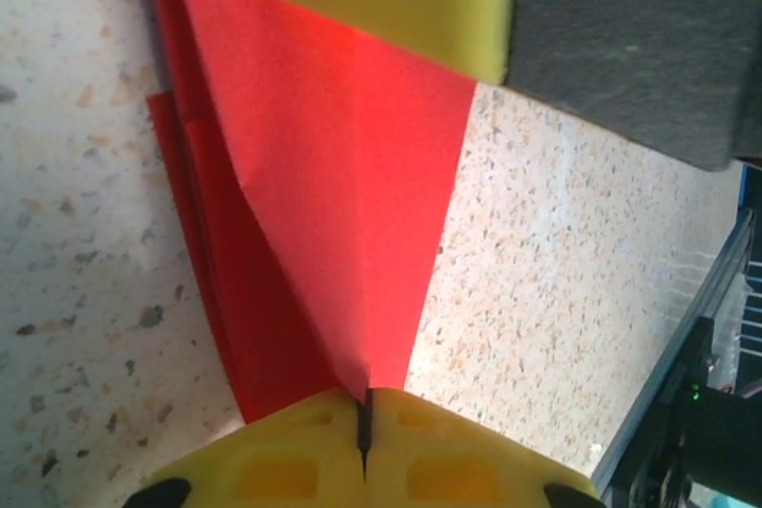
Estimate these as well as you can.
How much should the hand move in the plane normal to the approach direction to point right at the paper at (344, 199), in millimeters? left: 4; up: 26
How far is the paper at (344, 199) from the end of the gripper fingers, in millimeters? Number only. 40
